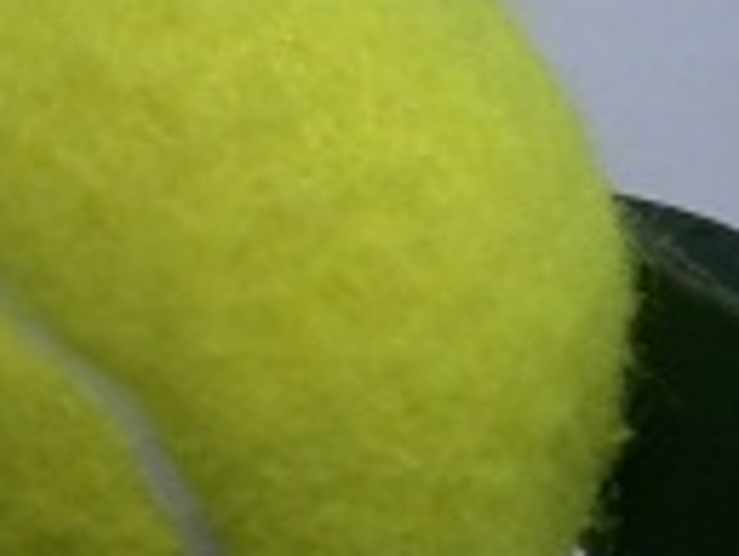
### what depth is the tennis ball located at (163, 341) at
Maybe 0.074 meters.

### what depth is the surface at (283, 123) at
Maybe 0.078 meters.

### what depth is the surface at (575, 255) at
Maybe 0.091 meters.

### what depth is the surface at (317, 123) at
Maybe 0.079 meters.

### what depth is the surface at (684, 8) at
Maybe 0.431 meters.

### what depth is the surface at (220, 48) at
Maybe 0.079 meters.

